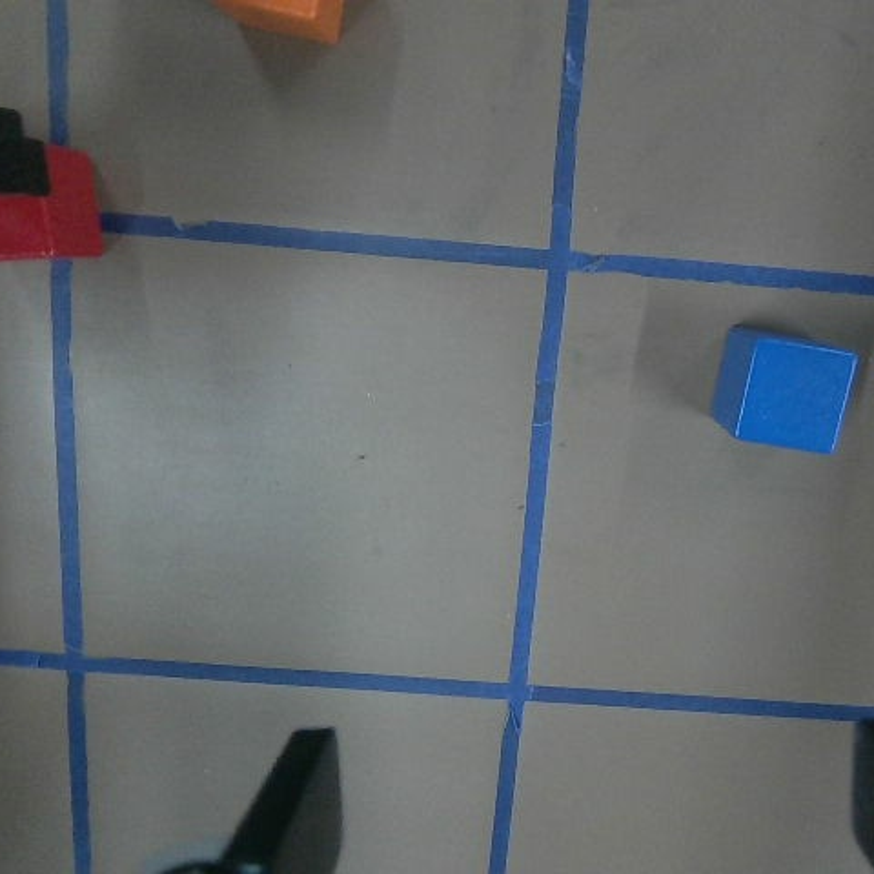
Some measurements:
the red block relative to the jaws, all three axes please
23.6 centimetres to the left, 12.5 centimetres up and 21.9 centimetres forward in the gripper frame.
